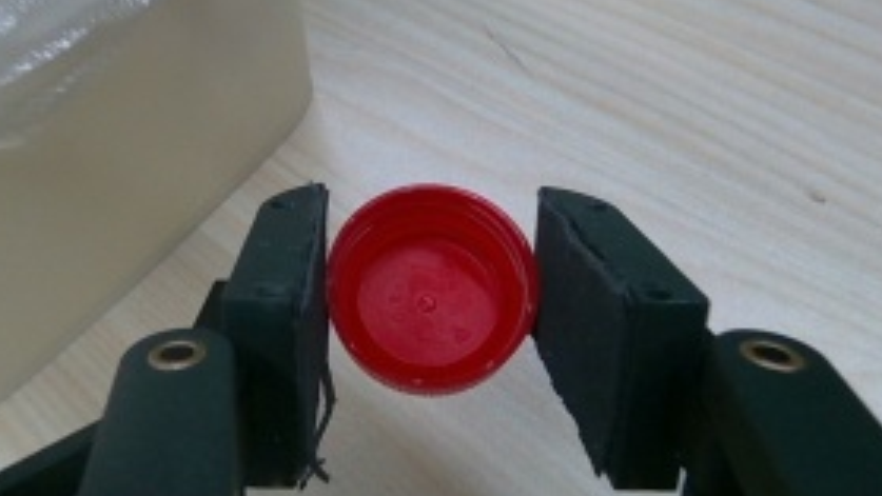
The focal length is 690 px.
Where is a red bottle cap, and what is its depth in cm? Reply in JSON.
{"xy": [431, 266], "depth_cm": 9.7}
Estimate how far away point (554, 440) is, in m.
0.142
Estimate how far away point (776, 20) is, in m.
0.205
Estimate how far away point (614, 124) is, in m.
0.187
